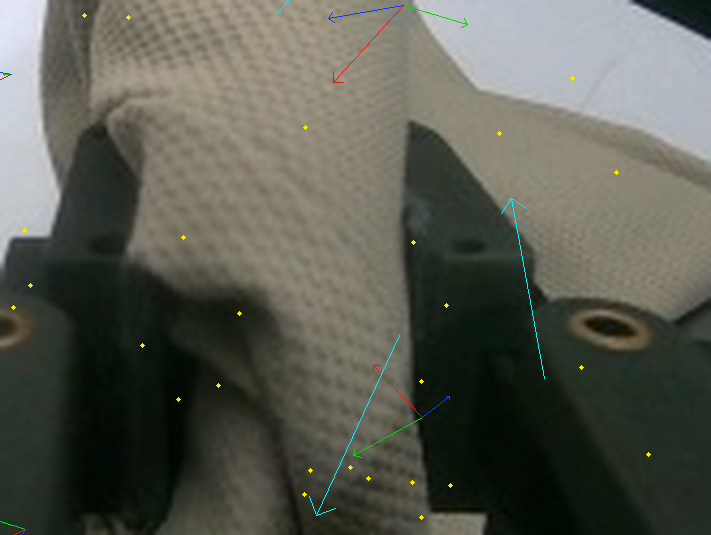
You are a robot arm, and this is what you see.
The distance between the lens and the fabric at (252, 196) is 0.08 m.
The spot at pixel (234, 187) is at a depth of 0.08 m.
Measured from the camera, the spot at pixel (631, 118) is 0.46 m away.
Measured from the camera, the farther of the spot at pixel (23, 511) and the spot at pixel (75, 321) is the spot at pixel (75, 321).
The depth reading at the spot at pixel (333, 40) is 0.09 m.
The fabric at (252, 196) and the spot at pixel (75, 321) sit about 0.02 m from each other.
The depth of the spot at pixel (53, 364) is 0.07 m.
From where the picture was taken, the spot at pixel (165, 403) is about 0.09 m away.
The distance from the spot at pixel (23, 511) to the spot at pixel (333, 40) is 0.06 m.
